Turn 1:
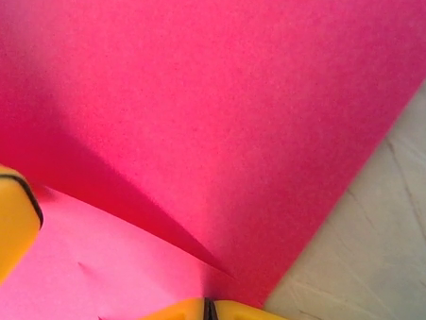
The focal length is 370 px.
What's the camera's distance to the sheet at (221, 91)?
About 6.8cm
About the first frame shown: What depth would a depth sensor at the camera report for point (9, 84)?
About 10.2cm
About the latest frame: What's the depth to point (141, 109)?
About 8.0cm
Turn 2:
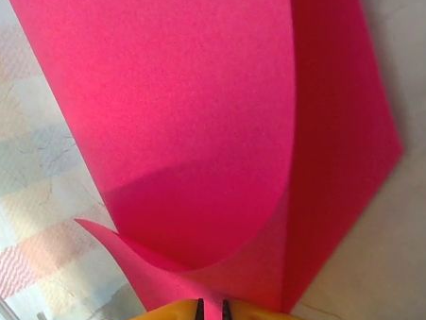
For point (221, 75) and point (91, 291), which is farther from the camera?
Point (91, 291)
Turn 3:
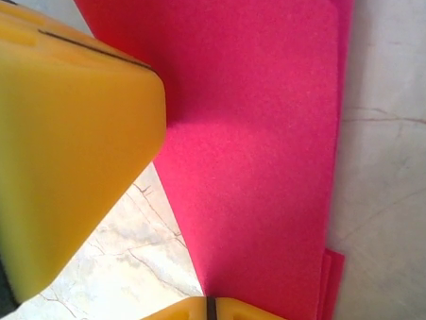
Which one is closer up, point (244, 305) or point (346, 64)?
Point (346, 64)
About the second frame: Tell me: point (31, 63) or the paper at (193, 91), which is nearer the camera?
The paper at (193, 91)
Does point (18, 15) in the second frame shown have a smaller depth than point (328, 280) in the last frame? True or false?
False
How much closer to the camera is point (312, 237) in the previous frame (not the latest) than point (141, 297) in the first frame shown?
4.2cm
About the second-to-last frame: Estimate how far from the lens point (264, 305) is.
About 7.9cm
